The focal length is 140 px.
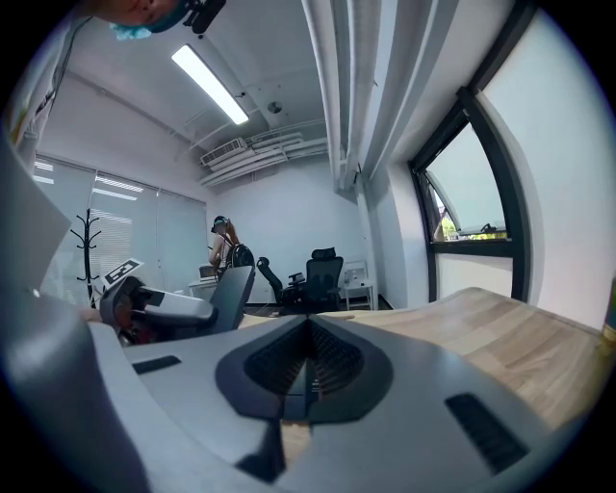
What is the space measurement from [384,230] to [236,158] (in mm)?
2649

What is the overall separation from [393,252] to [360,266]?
0.725 metres

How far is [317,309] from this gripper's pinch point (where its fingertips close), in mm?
1543

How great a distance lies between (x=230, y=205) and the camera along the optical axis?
2.839 metres

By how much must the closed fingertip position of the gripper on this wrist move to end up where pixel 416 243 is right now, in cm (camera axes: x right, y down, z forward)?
(104.1, -6.7, 106.3)

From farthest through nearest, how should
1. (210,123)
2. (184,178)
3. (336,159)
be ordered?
(184,178)
(210,123)
(336,159)

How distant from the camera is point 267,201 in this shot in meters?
2.663

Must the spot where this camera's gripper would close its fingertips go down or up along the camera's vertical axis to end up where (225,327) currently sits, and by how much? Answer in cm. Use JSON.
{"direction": "down", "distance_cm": 3.0}

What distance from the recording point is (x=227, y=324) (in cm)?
12.6

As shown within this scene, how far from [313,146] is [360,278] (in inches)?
88.97

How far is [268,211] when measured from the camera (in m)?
2.650

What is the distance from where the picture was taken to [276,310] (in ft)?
7.573

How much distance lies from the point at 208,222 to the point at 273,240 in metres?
1.580

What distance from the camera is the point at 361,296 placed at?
2.208 m

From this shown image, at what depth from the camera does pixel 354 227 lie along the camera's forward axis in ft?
7.613

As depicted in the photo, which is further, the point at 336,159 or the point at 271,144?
the point at 271,144

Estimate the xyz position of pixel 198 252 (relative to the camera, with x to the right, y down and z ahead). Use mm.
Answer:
(-2124, 161, 2488)

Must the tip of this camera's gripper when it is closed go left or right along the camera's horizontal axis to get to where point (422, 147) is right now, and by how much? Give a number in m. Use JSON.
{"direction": "right", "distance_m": 1.016}

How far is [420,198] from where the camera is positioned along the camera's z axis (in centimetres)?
114.0

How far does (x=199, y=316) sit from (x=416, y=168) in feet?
5.593

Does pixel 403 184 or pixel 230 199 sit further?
pixel 230 199

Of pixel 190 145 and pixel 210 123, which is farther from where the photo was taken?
pixel 190 145

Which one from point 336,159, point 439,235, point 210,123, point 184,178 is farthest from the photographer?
point 184,178

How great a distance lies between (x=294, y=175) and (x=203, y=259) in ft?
8.033

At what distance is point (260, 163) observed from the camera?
7.664 feet

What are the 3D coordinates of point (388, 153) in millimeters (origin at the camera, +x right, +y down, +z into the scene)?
(778, -861, 1130)

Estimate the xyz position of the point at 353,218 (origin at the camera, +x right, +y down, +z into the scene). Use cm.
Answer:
(79.4, -44.3, 232.8)
